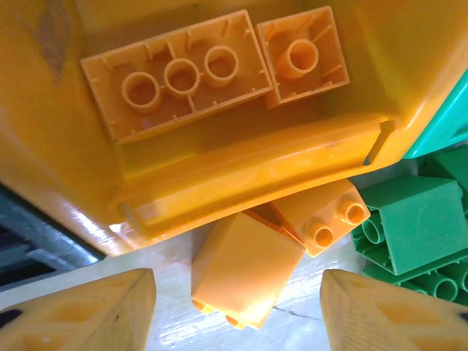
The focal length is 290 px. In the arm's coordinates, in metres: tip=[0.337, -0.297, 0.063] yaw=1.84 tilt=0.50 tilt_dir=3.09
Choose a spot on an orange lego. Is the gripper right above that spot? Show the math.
Orange lego: at (245, 267)
Spot straight below the gripper: (230, 250)
Error right in the image ≈ 0.005 m
Error up in the image ≈ -0.007 m
Image right, in the arm's axes = (cos(yaw), sin(yaw)) = (cos(1.84), sin(1.84)) = (-0.266, 0.964)
Image up, in the arm's axes = (-sin(yaw), cos(yaw)) = (-0.964, -0.266)
Move = error right * image right + error up * image up = 0.005 * (-0.266, 0.964) + (-0.007) * (-0.964, -0.266) = (0.005, 0.007) m
Target = tip + move = (0.337, -0.297) + (0.005, 0.007) = (0.342, -0.290) m
Length of the move = sqrt(0.005^2 + 0.007^2) = 0.009 m
Lined up (within 0.02 m)? 0.009 < 0.02, so yes
